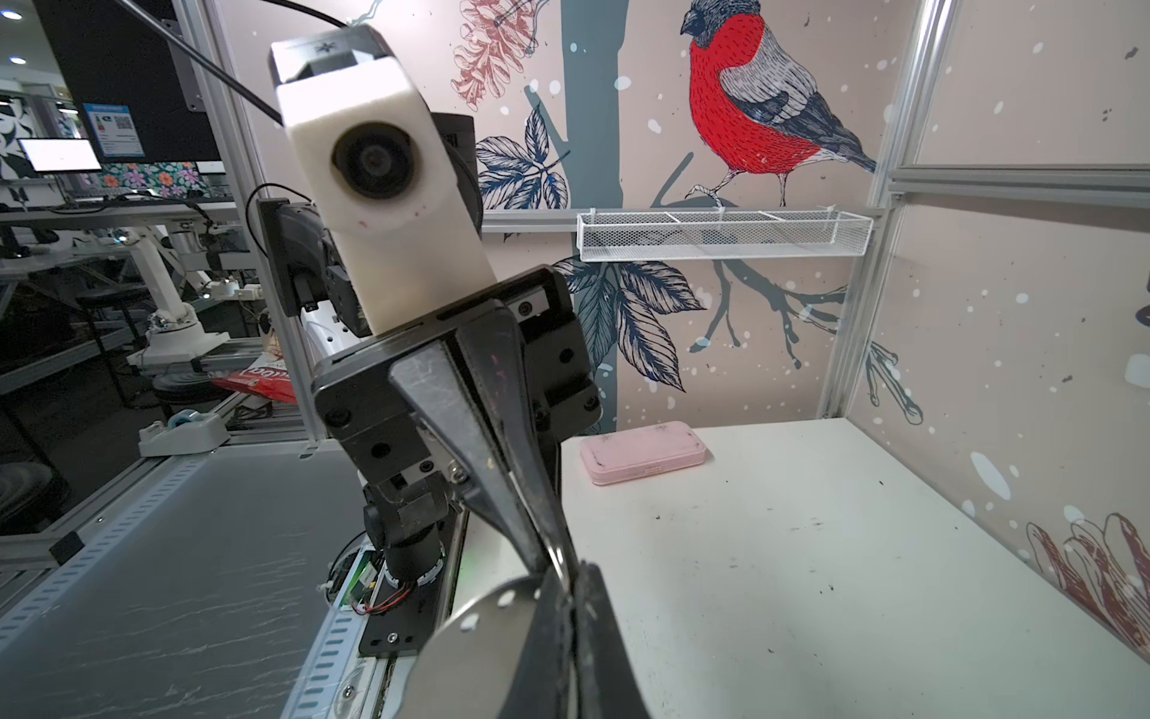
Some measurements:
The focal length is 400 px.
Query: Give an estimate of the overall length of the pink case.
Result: 20.4 cm.
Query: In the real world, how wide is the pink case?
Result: 8.5 cm.
